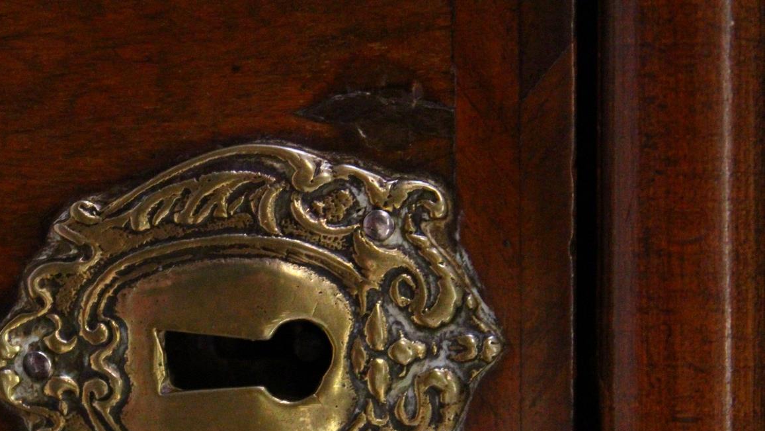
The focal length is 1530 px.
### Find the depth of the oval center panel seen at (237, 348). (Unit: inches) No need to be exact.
6

